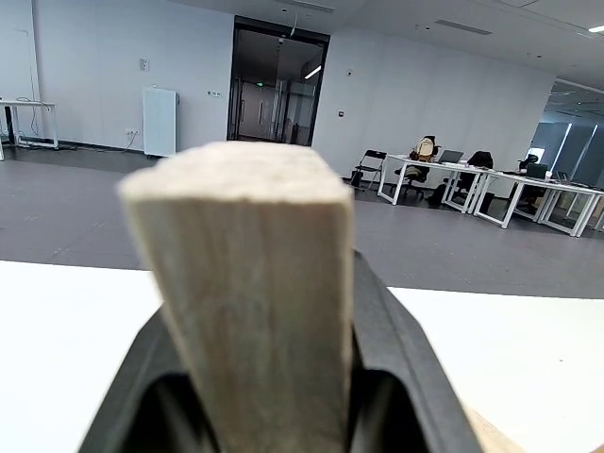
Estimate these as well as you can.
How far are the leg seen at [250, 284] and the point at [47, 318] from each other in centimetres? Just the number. 38.1
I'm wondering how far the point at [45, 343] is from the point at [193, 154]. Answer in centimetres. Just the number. 33.8
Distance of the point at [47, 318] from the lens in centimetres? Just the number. 31.1
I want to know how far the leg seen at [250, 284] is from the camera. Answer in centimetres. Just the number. 4.8
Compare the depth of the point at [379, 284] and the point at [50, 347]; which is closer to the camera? point at [379, 284]
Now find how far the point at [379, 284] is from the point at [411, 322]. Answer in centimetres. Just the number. 1.1
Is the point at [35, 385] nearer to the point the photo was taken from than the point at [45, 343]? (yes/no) yes
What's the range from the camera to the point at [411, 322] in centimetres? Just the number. 6.3
